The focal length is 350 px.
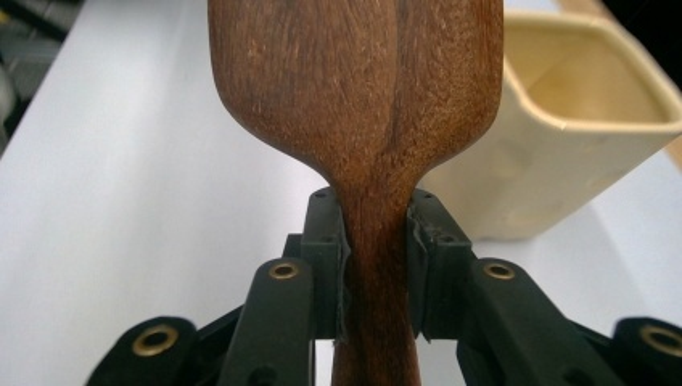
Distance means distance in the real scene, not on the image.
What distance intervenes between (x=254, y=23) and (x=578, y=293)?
24.2 cm

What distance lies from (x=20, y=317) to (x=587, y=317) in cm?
31.2

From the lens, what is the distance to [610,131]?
0.450 feet

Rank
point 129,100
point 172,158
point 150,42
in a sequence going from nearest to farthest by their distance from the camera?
1. point 172,158
2. point 129,100
3. point 150,42

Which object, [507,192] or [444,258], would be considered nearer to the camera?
[444,258]

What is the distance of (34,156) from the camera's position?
0.737ft

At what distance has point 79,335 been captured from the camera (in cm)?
17.3

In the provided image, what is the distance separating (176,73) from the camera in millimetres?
282

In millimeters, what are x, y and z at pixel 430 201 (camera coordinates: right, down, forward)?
(22, 2, 87)

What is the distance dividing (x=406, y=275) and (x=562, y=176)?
0.12 meters

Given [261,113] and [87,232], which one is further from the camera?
[87,232]

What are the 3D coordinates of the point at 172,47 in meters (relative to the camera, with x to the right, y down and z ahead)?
(-0.144, -0.125, 0.298)

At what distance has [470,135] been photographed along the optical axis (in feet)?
0.26

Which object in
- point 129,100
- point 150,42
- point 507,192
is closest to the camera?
point 507,192

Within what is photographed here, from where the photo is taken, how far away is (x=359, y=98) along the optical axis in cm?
7.6

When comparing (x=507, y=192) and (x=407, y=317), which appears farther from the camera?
(x=507, y=192)

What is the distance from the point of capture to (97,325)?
176mm

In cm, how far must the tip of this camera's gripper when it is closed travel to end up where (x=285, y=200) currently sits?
12.5

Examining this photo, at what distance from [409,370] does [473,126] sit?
5.8 cm

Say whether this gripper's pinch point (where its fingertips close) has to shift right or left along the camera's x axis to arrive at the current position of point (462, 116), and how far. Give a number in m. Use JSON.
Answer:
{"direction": "right", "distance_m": 0.018}

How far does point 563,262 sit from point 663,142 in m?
0.11

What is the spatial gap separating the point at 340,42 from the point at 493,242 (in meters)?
0.20

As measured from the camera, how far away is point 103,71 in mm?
273

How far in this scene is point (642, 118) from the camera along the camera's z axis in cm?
16.6

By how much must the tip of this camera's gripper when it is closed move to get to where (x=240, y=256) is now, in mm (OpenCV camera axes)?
(-67, 31, 92)

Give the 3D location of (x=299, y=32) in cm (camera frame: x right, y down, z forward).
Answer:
(-0.9, -3.4, 7.5)

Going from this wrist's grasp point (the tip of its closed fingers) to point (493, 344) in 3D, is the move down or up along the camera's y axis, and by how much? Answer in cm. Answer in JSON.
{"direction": "down", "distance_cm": 1.8}
